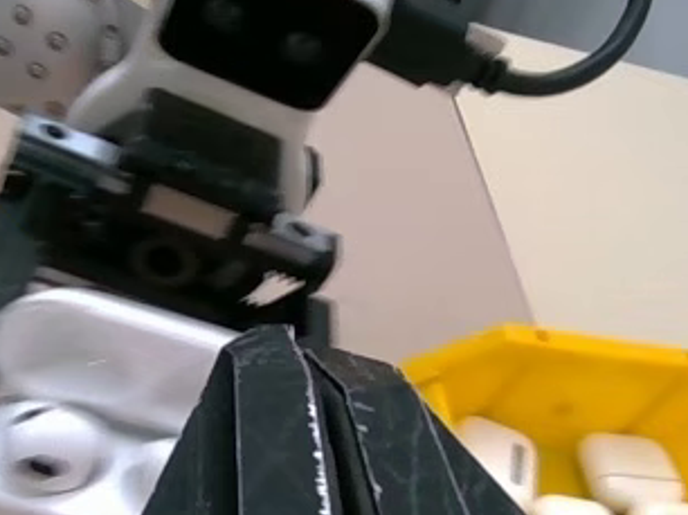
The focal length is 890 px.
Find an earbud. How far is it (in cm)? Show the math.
Position in the image: (52, 441)
Endpoints: (3, 447), (106, 447)
Size in the image = 106 - 3 = 103 px
True size ≈ 1.6 cm
Distance from the camera = focal length × true size / size in the image = 890 × 1.6 / 103 = 13.8 cm
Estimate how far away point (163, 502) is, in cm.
6.9
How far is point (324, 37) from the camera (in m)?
0.174
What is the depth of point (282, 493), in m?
0.065
